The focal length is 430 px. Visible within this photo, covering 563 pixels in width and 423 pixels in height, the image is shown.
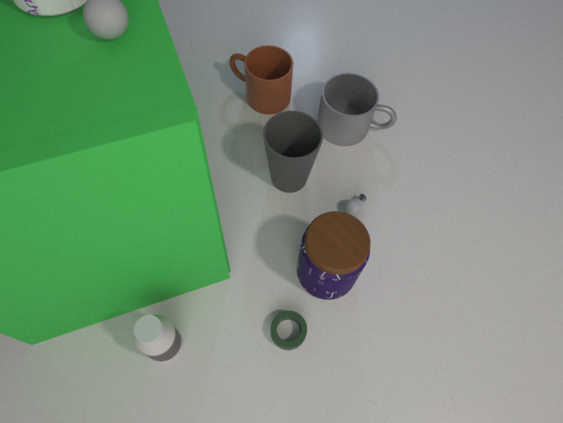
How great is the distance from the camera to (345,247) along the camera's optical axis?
51.0 centimetres

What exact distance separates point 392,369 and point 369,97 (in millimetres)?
413

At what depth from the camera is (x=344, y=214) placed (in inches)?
20.86

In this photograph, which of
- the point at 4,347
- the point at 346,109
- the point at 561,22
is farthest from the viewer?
the point at 561,22

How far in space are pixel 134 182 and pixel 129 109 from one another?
2.33 inches

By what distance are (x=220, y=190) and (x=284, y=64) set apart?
0.241m

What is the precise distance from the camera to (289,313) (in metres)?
0.566

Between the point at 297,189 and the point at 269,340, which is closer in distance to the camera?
the point at 269,340

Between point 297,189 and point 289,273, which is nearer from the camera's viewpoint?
point 289,273

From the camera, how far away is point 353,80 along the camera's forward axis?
698mm

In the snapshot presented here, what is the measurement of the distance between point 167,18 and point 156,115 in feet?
2.072

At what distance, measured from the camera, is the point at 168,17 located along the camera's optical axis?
839 mm

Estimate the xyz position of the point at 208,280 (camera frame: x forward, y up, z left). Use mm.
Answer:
(583, -93, 98)

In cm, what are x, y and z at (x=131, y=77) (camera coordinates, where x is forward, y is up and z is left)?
(31.7, 9.8, 11.0)

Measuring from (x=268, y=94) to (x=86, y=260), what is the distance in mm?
401

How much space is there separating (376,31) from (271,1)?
0.219 meters

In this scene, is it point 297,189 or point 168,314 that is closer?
point 168,314

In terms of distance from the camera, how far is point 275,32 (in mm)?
832

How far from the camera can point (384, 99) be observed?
0.765 metres

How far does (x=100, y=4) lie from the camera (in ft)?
1.009

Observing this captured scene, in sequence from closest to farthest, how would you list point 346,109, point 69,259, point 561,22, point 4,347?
point 69,259, point 4,347, point 346,109, point 561,22

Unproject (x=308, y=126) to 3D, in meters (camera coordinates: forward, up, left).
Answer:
(0.615, 0.120, -0.038)

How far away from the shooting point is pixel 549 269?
628 millimetres
